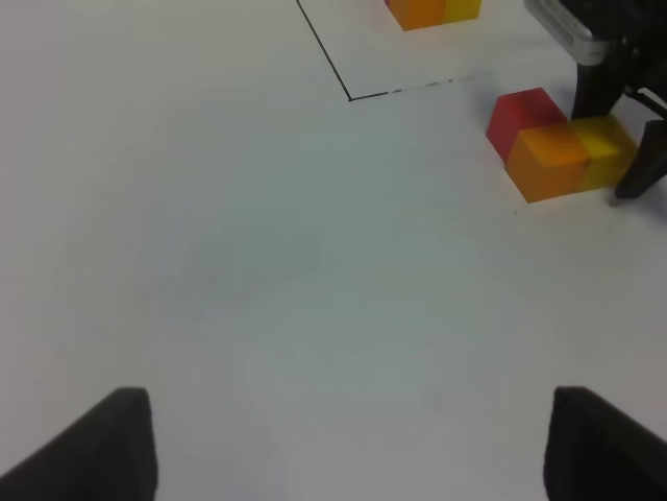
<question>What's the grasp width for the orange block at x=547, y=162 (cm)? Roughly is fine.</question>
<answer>6 cm</answer>
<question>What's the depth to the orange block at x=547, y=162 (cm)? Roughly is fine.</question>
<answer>44 cm</answer>
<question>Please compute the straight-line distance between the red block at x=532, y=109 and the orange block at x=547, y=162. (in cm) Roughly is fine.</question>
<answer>6 cm</answer>
